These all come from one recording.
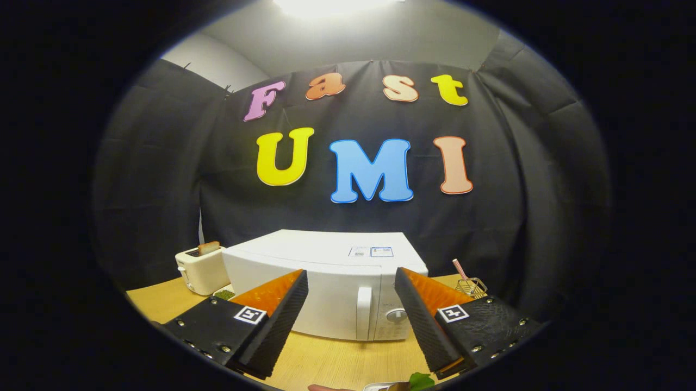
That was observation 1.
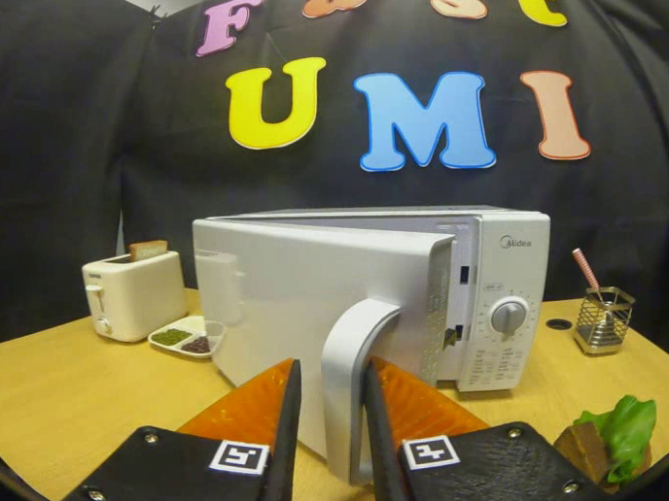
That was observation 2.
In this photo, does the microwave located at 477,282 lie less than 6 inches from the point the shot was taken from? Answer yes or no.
No.
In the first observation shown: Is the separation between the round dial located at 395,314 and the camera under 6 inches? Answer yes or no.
No.
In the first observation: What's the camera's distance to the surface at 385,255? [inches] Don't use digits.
Twelve inches.
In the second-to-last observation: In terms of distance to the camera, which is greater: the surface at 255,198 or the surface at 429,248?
The surface at 255,198.
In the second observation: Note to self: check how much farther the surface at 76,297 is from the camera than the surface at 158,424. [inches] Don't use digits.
Twenty inches.
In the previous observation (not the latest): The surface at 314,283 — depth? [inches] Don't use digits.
Eleven inches.
